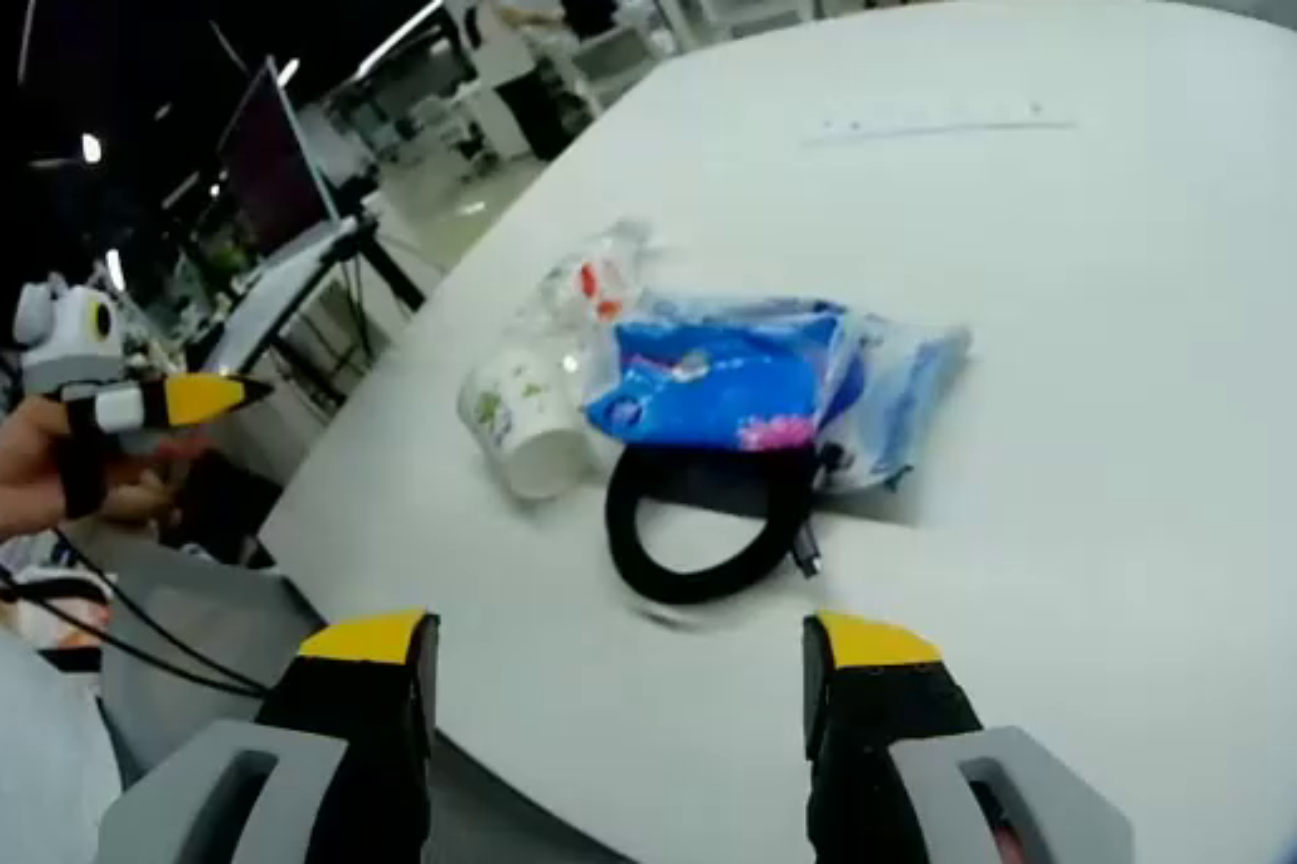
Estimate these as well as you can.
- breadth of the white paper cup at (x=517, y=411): 6.1cm
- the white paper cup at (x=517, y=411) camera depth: 30.8cm
